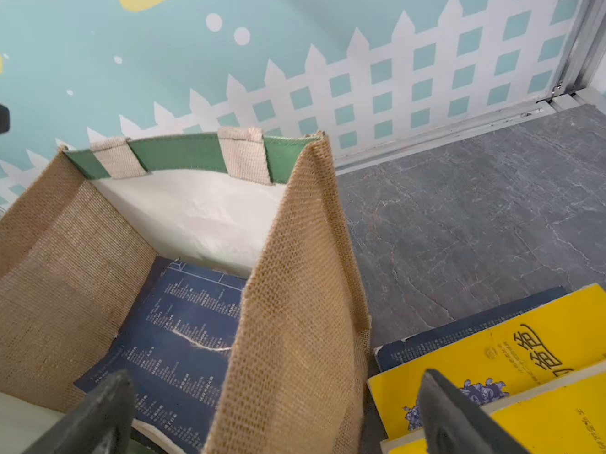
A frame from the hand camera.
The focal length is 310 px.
Q: If the yellow book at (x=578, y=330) were moved to the opposite side of the gripper, would it then be to the right of the gripper from the camera's view?
A: No
Q: Is the yellow book neither left of the centre nor in the exact middle of the photo?
A: Yes
